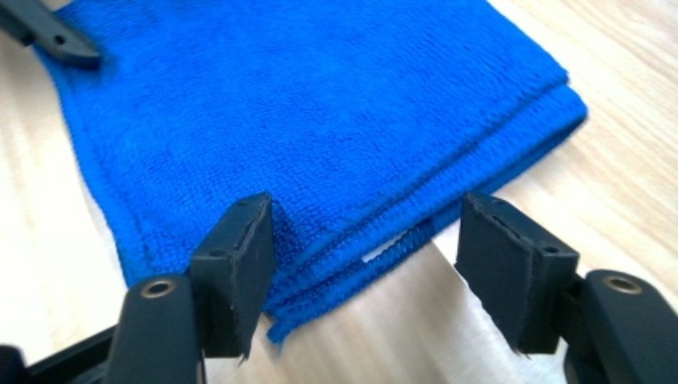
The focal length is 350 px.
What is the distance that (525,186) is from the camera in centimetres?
12.6

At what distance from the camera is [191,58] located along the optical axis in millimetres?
126

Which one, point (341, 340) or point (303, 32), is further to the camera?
point (303, 32)

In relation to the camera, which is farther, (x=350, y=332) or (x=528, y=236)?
(x=350, y=332)

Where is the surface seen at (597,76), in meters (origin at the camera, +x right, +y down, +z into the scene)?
(0.115, -0.052, 0.154)

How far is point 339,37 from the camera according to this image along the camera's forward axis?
0.13m

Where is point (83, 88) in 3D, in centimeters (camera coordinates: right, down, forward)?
(-9.8, -4.0, 13.3)

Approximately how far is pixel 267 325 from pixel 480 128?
3.69 inches

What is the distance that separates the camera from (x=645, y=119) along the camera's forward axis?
0.470 feet

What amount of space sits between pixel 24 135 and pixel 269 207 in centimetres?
10.9

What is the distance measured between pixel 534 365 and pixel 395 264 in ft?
0.16

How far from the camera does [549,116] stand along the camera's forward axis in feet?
0.35

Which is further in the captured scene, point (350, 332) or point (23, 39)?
point (23, 39)

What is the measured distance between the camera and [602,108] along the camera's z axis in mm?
145

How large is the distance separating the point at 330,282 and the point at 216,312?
0.04 m

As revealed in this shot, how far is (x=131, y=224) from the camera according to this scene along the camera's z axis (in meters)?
0.09

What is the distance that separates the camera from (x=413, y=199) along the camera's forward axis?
11.2 centimetres

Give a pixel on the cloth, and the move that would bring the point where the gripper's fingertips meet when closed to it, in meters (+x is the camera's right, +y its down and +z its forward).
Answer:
(320, 103), offset (-0.015, -0.036, 0.002)
